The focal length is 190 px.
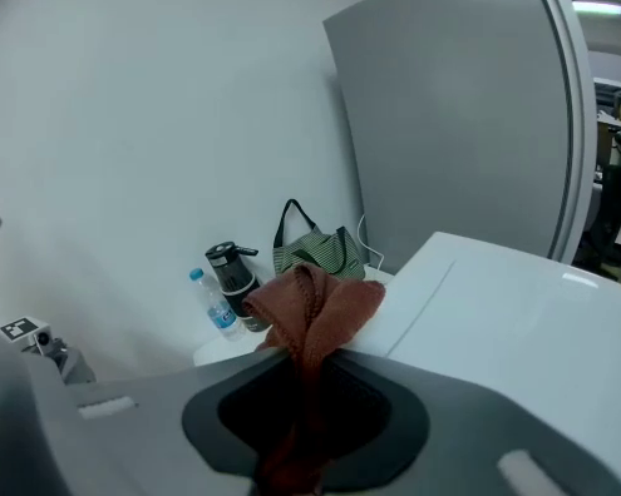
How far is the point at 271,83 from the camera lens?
1.369 ft

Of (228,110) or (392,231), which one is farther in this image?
(392,231)

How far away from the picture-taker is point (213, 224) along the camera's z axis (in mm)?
436

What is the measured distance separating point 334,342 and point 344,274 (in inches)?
16.42

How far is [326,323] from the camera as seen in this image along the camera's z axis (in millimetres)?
94

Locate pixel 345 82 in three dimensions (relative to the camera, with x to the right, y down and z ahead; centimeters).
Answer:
(8.4, -41.5, 38.2)

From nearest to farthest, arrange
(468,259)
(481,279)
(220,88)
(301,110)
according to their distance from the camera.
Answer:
(481,279), (468,259), (220,88), (301,110)

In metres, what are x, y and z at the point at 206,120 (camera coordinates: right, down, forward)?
(-0.241, -0.295, 0.363)

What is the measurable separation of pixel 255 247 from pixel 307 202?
0.21 metres

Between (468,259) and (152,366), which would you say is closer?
(468,259)

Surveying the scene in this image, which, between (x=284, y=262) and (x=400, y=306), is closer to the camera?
(x=400, y=306)

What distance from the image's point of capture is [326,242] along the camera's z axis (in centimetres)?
48.3

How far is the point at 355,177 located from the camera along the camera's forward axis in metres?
0.66

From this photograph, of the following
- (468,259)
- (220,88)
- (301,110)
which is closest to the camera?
(468,259)

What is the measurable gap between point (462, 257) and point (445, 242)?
3.4 centimetres

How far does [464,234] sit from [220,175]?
60.6 centimetres

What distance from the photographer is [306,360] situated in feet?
0.28

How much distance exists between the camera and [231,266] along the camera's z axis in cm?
40.5

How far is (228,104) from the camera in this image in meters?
0.38

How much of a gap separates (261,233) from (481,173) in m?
0.55

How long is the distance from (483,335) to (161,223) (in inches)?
21.45

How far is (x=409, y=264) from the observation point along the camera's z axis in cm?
19.0

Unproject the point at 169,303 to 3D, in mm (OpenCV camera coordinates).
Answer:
(-357, 139, 409)
